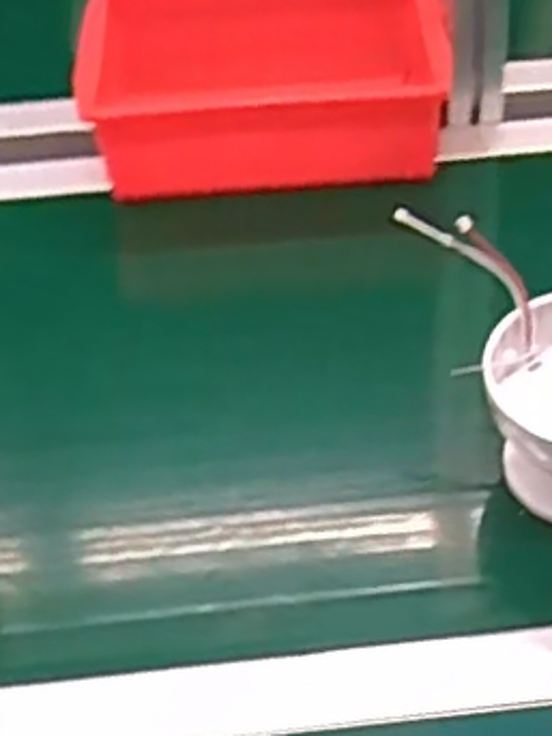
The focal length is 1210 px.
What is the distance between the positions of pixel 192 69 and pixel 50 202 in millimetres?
161

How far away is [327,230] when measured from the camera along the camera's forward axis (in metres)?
0.884

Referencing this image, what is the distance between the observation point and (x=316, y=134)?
822 mm

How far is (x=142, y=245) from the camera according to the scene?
864mm

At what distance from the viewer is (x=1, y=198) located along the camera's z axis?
880 millimetres

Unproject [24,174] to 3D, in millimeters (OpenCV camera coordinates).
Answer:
(-173, -132, 885)

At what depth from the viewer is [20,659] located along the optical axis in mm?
672

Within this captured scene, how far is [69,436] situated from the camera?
77.9cm

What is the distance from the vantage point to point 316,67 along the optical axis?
3.099 ft

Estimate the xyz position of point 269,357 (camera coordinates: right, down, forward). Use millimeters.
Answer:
(-4, -7, 911)

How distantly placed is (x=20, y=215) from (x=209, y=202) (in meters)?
0.130

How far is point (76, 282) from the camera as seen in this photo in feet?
2.815

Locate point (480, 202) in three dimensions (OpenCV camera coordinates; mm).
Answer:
(151, -121, 905)

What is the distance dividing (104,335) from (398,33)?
312mm

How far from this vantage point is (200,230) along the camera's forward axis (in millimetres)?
870

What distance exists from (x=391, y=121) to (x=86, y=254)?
22.5 cm
